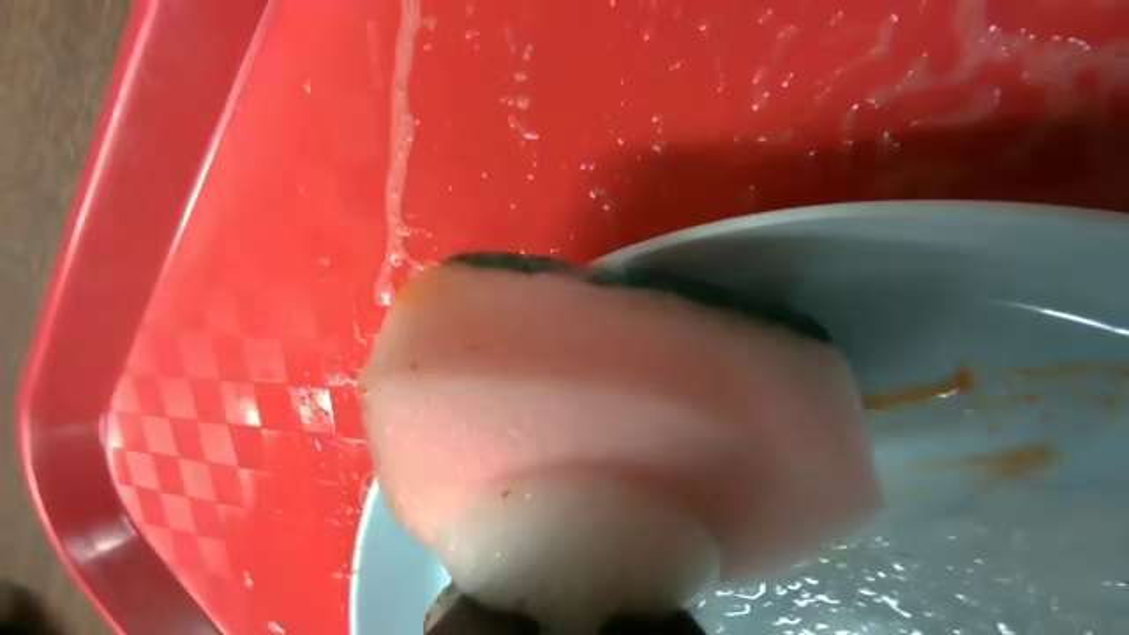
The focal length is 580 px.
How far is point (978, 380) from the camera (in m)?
0.078
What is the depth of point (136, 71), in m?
0.117
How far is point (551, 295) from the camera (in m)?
0.073
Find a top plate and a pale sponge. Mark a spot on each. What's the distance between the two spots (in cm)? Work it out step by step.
Top plate: at (962, 293), depth ≈ 7.4 cm
Pale sponge: at (618, 434), depth ≈ 7.0 cm
Offset in the image plane ≈ 4.8 cm
Depth offset = 7.4 - 7.0 = 0.4 cm
Total distance = √(offset in the image plane² + depth offset²) = √(4.8² + 0.4²) = 4.8 cm
